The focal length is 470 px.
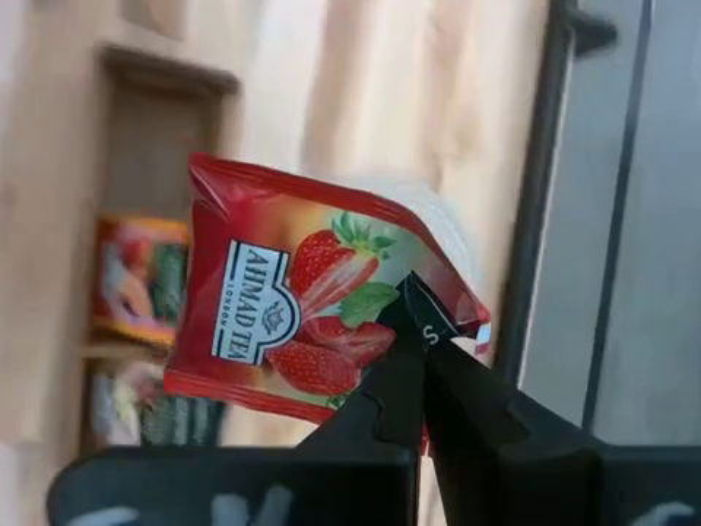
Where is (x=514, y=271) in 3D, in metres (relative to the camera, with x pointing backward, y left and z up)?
(-0.448, -0.158, -0.008)

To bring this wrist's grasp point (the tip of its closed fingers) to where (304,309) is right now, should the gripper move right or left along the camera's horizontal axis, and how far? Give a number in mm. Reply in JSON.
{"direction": "left", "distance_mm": 27}

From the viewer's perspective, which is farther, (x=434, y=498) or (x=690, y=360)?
(x=690, y=360)

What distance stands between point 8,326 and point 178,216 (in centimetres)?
11.4

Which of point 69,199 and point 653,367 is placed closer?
point 69,199

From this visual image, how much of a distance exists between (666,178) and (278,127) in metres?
2.212

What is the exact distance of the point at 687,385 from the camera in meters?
2.140

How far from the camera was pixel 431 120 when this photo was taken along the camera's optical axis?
1.329 ft

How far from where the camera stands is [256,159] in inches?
13.43

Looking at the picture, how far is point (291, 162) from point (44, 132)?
151mm

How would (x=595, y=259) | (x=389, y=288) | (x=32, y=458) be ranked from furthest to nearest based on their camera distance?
(x=595, y=259), (x=32, y=458), (x=389, y=288)

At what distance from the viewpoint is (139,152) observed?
305 millimetres

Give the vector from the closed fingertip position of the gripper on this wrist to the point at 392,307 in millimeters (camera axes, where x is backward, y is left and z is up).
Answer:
(-2, 7, 9)

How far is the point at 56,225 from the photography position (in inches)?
11.43

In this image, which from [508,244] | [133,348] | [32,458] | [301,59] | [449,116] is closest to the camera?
[133,348]

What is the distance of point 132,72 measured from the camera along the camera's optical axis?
260 millimetres

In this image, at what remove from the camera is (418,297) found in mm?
109

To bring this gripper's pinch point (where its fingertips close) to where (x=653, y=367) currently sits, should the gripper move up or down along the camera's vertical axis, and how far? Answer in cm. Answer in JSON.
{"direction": "down", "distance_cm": 44.4}

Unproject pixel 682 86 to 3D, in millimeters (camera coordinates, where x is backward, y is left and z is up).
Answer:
(-2020, -1476, 782)

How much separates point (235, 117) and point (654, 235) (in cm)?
216.2

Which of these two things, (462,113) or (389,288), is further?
(462,113)

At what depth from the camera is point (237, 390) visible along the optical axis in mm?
116

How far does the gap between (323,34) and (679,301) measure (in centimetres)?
233.8

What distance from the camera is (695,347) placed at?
7.089 ft

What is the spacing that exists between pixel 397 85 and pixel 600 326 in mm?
1793

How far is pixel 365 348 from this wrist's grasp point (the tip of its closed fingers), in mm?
13

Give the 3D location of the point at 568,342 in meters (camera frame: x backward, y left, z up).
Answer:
(-1.761, -0.832, -0.303)
